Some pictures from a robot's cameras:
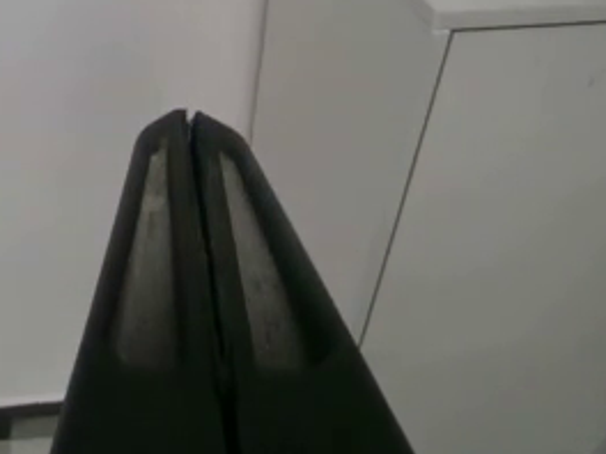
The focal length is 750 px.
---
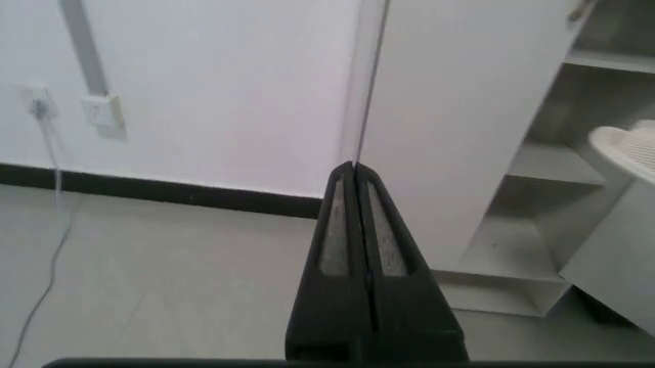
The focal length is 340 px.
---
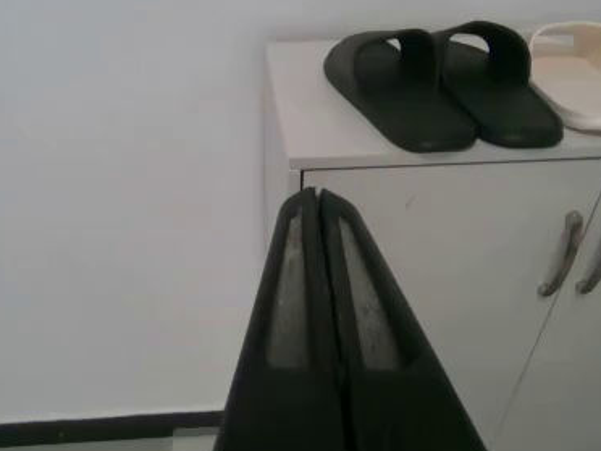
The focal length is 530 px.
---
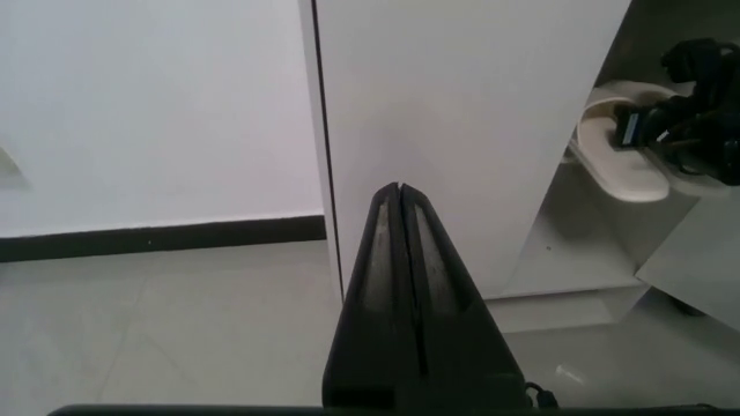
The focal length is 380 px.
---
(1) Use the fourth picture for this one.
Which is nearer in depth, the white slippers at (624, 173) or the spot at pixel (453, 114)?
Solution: The spot at pixel (453, 114) sits closer.
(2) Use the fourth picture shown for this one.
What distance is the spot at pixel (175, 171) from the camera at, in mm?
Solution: 499 mm.
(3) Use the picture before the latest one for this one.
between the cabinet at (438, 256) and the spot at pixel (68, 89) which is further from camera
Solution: It would be the spot at pixel (68, 89).
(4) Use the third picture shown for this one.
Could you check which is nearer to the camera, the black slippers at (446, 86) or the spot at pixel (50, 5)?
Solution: Should be the black slippers at (446, 86).
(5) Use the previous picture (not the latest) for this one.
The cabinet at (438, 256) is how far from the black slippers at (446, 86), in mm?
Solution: 109 mm
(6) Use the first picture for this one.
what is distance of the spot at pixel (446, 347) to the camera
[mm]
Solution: Estimated at 414 mm.
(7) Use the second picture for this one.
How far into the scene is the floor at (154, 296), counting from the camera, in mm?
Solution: About 546 mm.
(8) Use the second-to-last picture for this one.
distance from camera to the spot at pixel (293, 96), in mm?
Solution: The spot at pixel (293, 96) sits about 347 mm away.
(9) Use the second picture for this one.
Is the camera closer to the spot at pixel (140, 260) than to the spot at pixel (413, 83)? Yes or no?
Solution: no
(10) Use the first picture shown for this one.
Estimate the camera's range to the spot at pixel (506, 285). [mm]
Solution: Depth: 389 mm.
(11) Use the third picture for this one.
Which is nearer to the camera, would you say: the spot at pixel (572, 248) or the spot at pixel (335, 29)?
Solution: The nearer one is the spot at pixel (572, 248).
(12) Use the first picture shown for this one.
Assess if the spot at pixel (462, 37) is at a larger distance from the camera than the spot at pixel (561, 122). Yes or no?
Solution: no
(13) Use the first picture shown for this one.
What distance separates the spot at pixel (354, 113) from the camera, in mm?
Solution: About 352 mm.
